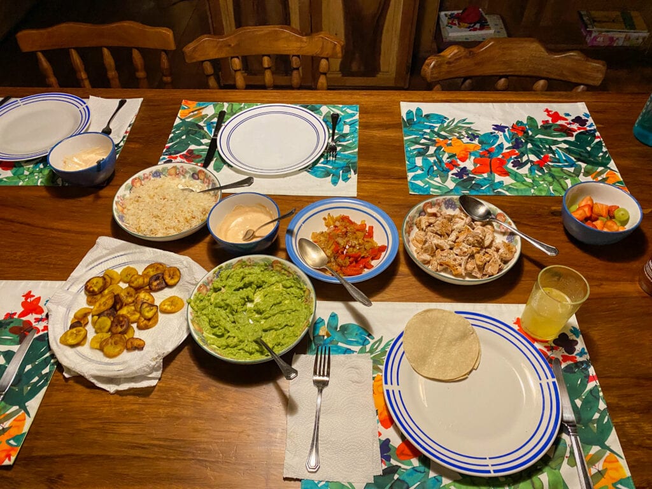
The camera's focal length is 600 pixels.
the floral placemat at 502,148 size along longest axis (inches) ... 17.3
the bowl of guacamole at 250,308 camera distance (inches) ... 39.8
the metal fork at 320,385 size along longest axis (inches) ... 7.8
width (the bowl of guacamole at 250,308) (inches) ... 8.4
the white plate with blue rim at 479,405 z-depth (inches) ... 36.1
